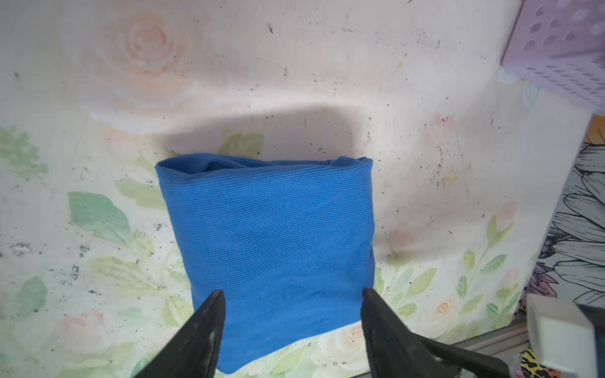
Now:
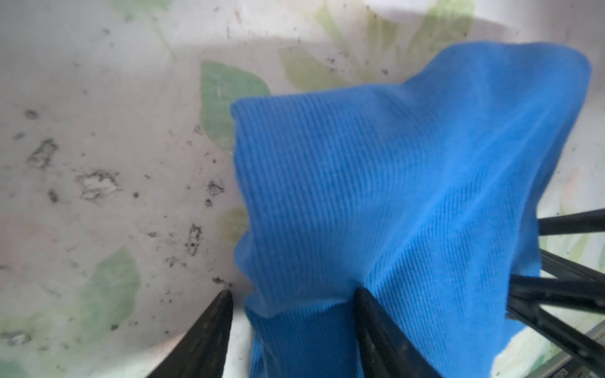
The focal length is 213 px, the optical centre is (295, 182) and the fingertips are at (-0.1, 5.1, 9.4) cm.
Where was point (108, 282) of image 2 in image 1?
[30, 290]
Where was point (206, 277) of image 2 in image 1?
[84, 290]
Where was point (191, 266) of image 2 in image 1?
[75, 285]
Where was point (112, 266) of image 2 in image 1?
[32, 284]
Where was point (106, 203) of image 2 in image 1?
[25, 256]
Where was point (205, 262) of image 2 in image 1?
[82, 282]
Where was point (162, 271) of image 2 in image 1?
[58, 286]
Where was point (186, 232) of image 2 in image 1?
[70, 269]
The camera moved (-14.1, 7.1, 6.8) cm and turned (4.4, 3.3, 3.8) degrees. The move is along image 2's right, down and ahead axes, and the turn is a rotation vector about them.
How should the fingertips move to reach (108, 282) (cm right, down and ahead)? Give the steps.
Match in image 1: (30, 290)
Lens distortion: small
With the camera's turn undone = (30, 290) rotated by (-4.4, -3.3, -3.8) degrees = (-9, 342)
Disparity in x = -9 - 108 = -117 px
Pixels from centre = -9 - 295 = -304 px
Depth = (focal length * move right - pixels from centre * move ahead) / disparity = (213 * (-14.1) - (-304) * 6.8) / (-117) = (-3003.3 - (-2067.2)) / (-117) = -936.1 / (-117) = 8.0 cm
Right of the camera ~ -7.0 cm
Down from the camera ~ 3.5 cm
Offset = (right, down, depth) - fingertips = (-7.0, 3.5, 8.0) - (-0.1, 5.1, 9.4) = (-6.9, -1.6, -1.4) cm
Between the fingers? no
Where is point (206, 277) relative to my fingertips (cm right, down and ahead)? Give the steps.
Match in image 1: (84, 290)
Lens distortion: small
With the camera's turn undone = (84, 290) rotated by (-4.4, -3.3, -3.8) degrees = (56, 335)
Disparity in x = 56 - 206 = -150 px
Pixels from centre = 56 - 295 = -239 px
Depth = (focal length * move right - pixels from centre * move ahead) / disparity = (213 * (-14.1) - (-239) * 6.8) / (-150) = (-3003.3 - (-1625.2)) / (-150) = -1378.1 / (-150) = 9.2 cm
Right of the camera ~ -3.8 cm
Down from the camera ~ 3.8 cm
Offset = (right, down, depth) - fingertips = (-3.8, 3.8, 9.2) - (-0.1, 5.1, 9.4) = (-3.7, -1.3, -0.2) cm
Between the fingers? maybe
